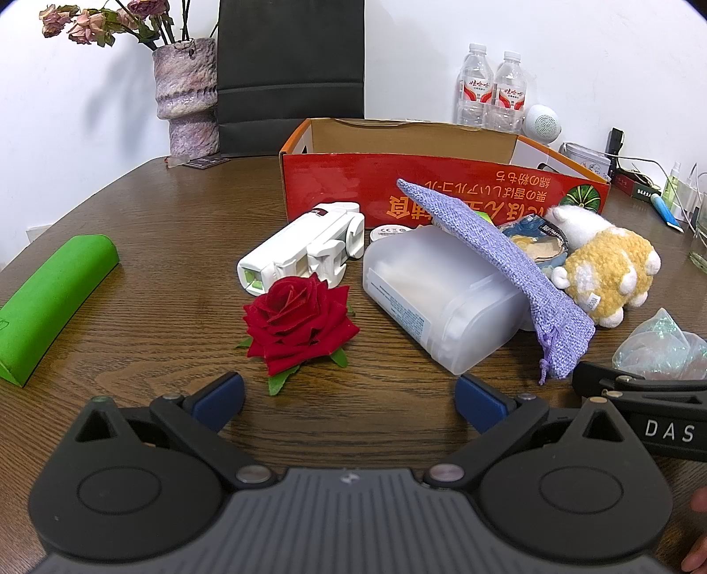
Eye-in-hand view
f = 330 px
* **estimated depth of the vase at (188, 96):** 45.1 cm.
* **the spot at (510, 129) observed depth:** 51.6 cm.
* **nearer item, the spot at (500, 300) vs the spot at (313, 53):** The spot at (500, 300).
